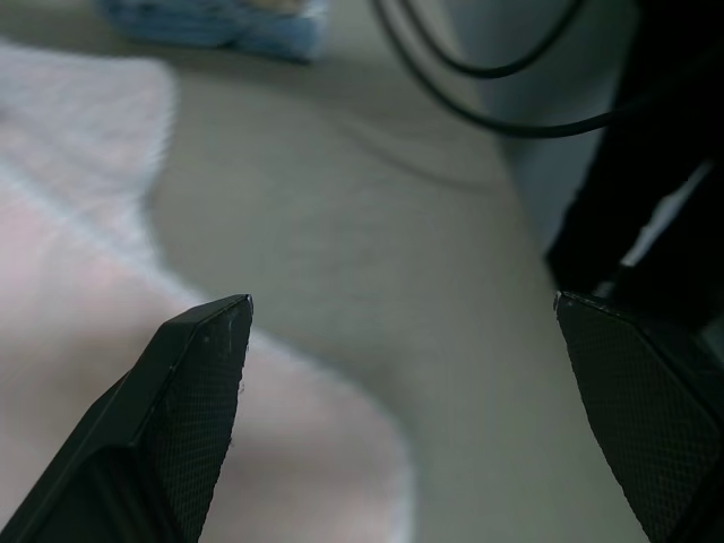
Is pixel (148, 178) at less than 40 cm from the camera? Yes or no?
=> yes
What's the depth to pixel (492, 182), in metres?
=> about 0.273 m
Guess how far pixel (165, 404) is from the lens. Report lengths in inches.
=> about 2.4 in
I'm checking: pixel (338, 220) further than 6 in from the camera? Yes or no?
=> yes
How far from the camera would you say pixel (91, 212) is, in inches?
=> about 8.1 in
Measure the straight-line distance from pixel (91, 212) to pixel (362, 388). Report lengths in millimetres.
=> about 150 mm
